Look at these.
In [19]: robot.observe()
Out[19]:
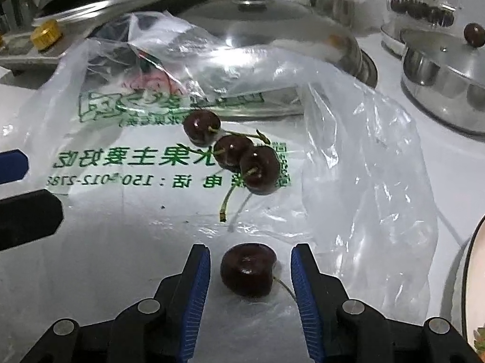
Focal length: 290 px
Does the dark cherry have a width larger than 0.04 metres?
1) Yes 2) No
2) No
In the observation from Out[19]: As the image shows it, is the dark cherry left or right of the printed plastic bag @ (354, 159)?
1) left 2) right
1) left
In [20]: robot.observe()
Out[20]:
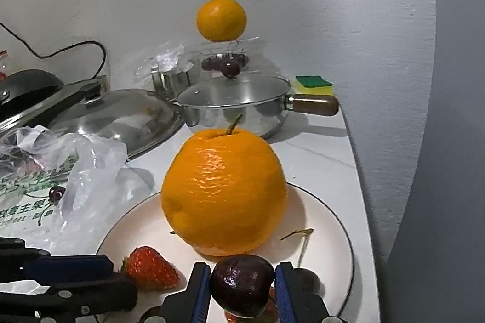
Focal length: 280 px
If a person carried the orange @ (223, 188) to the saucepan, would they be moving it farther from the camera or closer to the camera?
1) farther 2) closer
1) farther
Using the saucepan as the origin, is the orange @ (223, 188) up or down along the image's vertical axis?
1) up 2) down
2) down
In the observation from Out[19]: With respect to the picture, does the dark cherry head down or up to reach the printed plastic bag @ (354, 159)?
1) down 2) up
2) up
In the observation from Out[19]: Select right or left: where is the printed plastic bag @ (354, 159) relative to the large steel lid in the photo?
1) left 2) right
2) right
